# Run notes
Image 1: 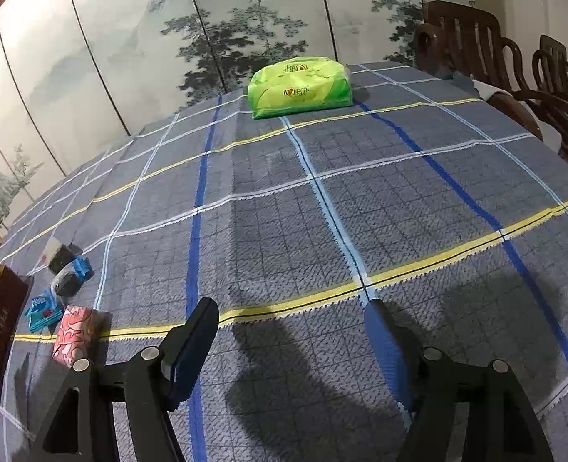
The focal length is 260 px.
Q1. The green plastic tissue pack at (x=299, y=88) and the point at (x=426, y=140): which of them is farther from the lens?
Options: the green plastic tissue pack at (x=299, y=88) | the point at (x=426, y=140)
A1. the green plastic tissue pack at (x=299, y=88)

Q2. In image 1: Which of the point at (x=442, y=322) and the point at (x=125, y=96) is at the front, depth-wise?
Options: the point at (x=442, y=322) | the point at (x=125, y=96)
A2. the point at (x=442, y=322)

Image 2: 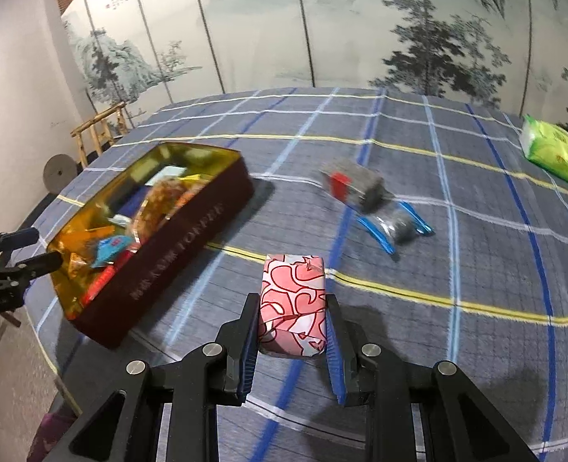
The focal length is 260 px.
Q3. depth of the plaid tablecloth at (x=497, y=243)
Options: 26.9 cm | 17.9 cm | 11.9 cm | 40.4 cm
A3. 17.9 cm

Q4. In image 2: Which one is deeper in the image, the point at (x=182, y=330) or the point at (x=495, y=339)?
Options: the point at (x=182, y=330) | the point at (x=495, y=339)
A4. the point at (x=182, y=330)

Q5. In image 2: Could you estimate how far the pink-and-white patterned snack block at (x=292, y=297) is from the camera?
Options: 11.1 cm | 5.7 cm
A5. 11.1 cm

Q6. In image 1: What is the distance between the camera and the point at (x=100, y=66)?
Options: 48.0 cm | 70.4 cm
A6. 70.4 cm

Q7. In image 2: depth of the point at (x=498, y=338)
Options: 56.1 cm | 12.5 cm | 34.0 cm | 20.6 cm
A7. 12.5 cm

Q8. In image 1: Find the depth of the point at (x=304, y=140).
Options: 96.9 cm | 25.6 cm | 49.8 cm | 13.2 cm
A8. 25.6 cm

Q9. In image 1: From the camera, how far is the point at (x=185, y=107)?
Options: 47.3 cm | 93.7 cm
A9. 93.7 cm

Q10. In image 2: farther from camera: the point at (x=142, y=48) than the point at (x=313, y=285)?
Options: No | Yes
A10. Yes

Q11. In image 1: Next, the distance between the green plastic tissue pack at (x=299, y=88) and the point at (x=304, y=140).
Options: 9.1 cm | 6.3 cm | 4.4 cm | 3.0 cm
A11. 9.1 cm

